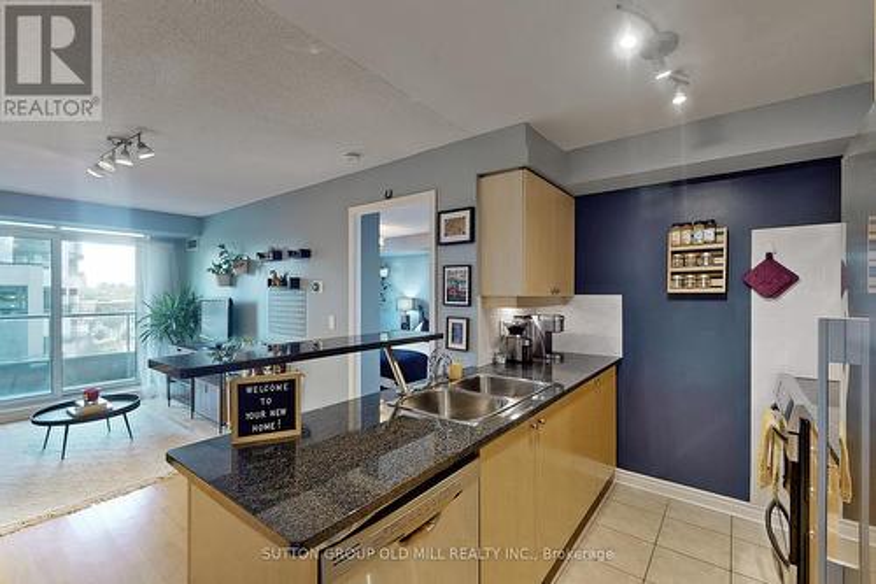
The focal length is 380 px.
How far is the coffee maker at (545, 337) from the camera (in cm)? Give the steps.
Endpoints: (547, 313), (547, 360)
Actual size: about 35.9 cm
Size in the image = 360 - 313 = 47 px
Distance = focal length * actual size / size in the image = 380 * 35.9 / 47 = 290.3 cm
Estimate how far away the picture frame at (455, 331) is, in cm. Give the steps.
Endpoints: (457, 316), (457, 350)
Actual size: about 24.1 cm
Size in the image = 350 - 316 = 34 px
Distance = focal length * actual size / size in the image = 380 * 24.1 / 34 = 269.4 cm
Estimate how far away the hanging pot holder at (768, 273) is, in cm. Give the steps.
Endpoints: (755, 265), (786, 292)
Actual size: about 25.5 cm
Size in the image = sqrt((786 - 755)^2 + (292 - 265)^2) = 41 px
Distance = focal length * actual size / size in the image = 380 * 25.5 / 41 = 236.3 cm
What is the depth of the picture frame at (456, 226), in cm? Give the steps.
Endpoints: (456, 208), (456, 244)
Actual size: about 25.1 cm
Size in the image = 244 - 208 = 36 px
Distance = focal length * actual size / size in the image = 380 * 25.1 / 36 = 264.9 cm
